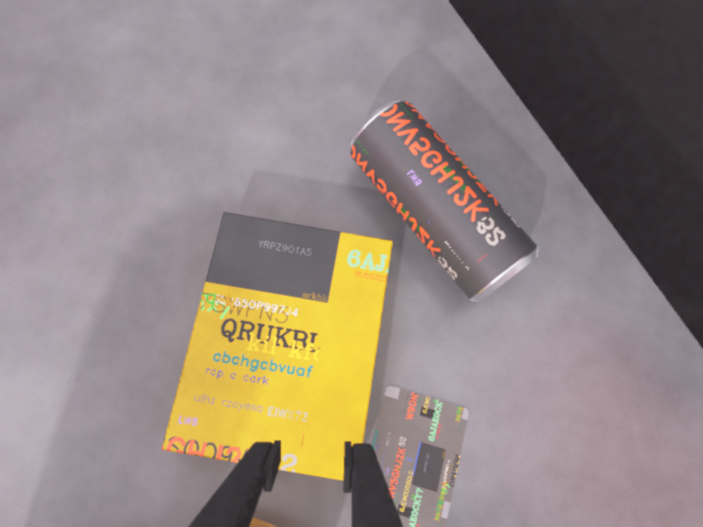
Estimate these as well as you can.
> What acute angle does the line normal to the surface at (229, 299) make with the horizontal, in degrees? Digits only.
90
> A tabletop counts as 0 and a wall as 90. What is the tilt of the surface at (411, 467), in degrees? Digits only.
0
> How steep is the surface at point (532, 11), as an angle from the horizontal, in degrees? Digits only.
90
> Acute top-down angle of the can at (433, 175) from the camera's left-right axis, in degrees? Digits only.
53
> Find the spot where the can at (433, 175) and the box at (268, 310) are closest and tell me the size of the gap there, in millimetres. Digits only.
17
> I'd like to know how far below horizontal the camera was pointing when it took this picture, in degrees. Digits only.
72
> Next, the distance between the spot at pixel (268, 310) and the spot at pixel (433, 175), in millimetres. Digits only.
129
